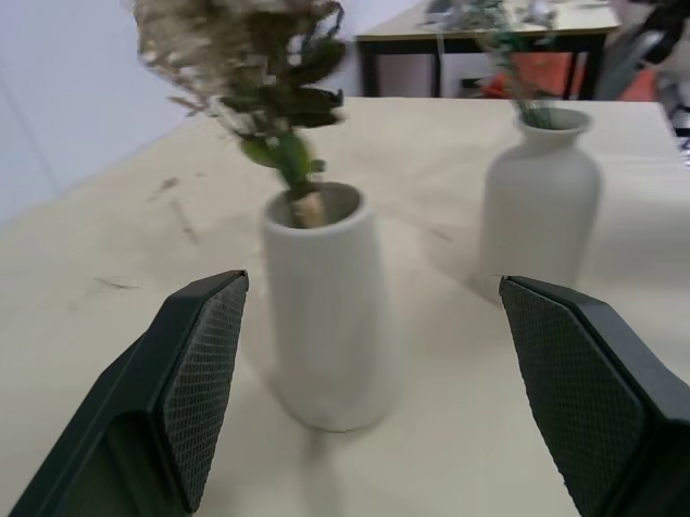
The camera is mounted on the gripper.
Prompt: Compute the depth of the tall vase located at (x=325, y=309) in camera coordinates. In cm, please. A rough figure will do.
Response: 21 cm

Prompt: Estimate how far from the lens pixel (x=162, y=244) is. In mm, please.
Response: 462 mm

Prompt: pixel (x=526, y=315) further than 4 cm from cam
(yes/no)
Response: Yes

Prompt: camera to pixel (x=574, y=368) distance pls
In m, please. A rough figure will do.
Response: 0.07 m

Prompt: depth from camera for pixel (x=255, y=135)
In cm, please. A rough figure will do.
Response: 18 cm

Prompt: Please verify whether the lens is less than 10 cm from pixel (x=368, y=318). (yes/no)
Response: No

